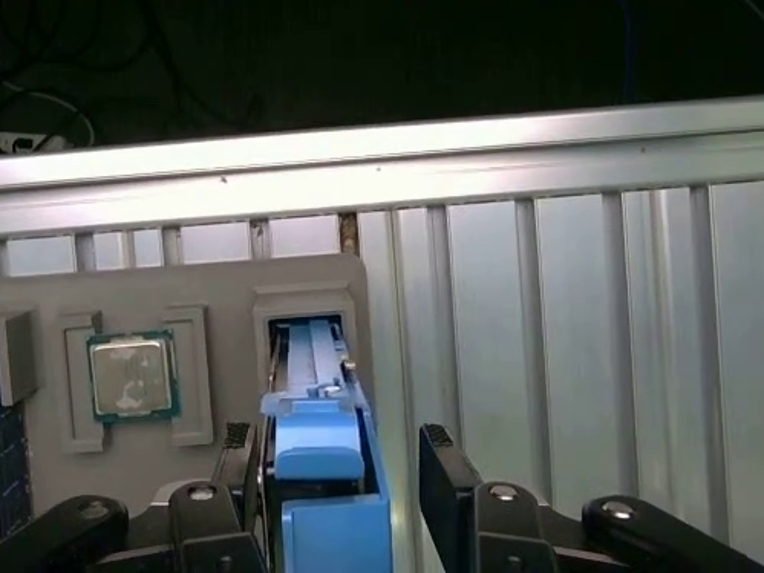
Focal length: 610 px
Operator: Between the disk and the processor, which is nearer the lens? Tell me briefly.
Robot: The disk, it seems.
Operator: Would the processor go between two walls 2 centimeters apart?
Robot: no
Operator: depth from camera for the grey parts tray
Tell me briefly.
Robot: I'd estimate 26.8 centimeters.
